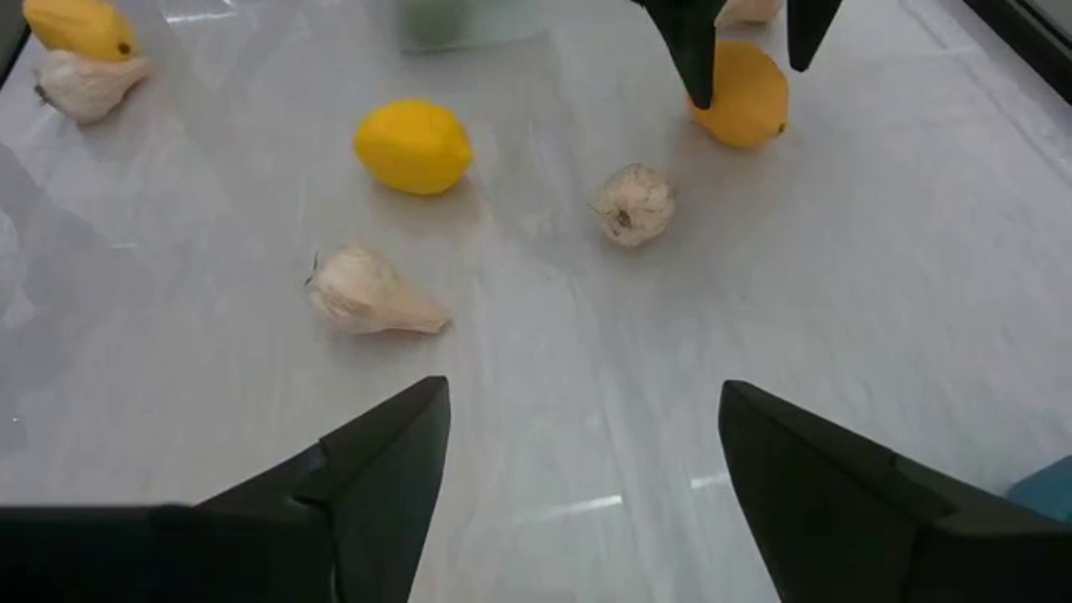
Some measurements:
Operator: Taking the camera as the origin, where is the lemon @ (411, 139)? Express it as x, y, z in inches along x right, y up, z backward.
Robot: (-2.7, 3.5, -11.4)
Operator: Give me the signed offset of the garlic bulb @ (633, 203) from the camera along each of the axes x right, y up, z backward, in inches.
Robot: (1.9, 2.0, -10.8)
